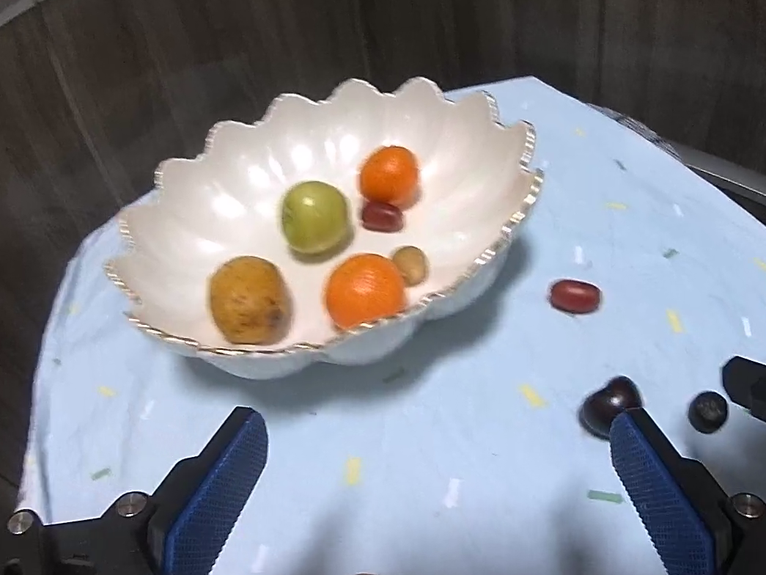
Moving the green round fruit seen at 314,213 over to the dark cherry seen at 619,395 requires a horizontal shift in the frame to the right.
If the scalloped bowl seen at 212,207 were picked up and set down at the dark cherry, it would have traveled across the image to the right.
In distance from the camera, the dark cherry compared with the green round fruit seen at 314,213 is closer.
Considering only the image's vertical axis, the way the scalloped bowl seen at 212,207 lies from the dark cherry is up.
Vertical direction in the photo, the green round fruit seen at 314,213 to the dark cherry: down.
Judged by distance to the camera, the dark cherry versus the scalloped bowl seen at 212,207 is closer.
